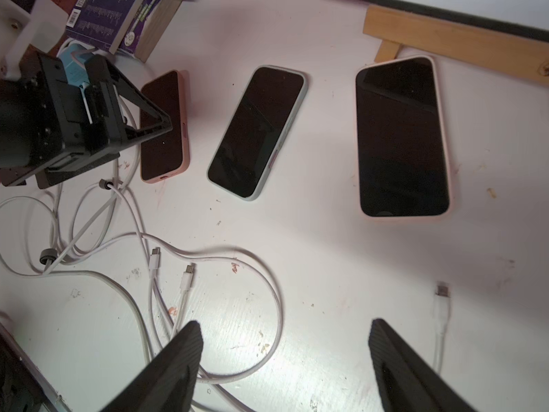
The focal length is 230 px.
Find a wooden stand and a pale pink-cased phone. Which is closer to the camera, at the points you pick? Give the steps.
Wooden stand: at (485, 46), depth ≈ 16.7 cm
Pale pink-cased phone: at (403, 135), depth ≈ 21.6 cm
Comparison: 16.7 < 21.6
Closer: wooden stand
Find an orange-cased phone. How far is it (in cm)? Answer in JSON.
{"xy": [166, 155], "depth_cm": 31.1}
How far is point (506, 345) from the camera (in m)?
0.170
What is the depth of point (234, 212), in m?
0.269
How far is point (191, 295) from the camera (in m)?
0.262
